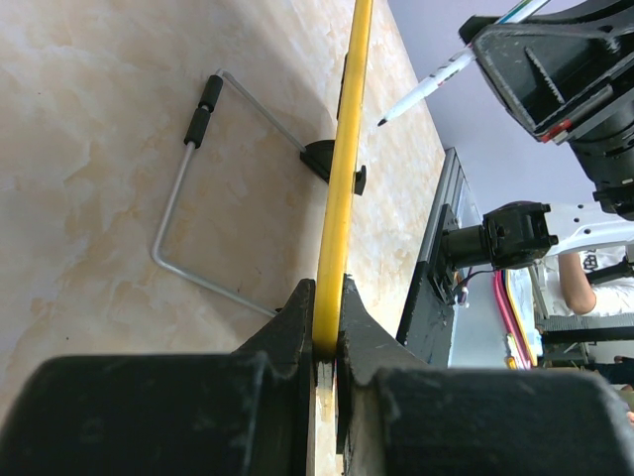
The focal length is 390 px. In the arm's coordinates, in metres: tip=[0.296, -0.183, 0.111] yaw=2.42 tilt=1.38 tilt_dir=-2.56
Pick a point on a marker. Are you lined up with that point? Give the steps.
Marker: pixel (450, 68)
Going straight down, the gripper lands at: (177, 316)
Offset right in the picture ≈ 0.086 m
Offset up in the picture ≈ 0.155 m
Picture right, in the arm's axes = (cos(yaw), sin(yaw)) = (cos(2.42), sin(2.42)) = (-0.751, 0.661)
Picture up, in the arm's axes = (-sin(yaw), cos(yaw)) = (-0.661, -0.751)
Move = offset right × picture right + offset up × picture up = 0.086 × (-0.751, 0.661) + 0.155 × (-0.661, -0.751) = (-0.167, -0.060) m
Target = tip + move = (0.296, -0.183) + (-0.167, -0.060) = (0.129, -0.243) m
Distance to move = √((-0.167)² + (-0.060)²) = 0.177 m
Lined up (within 0.02 m)? 0.177 ≥ 0.02, so no
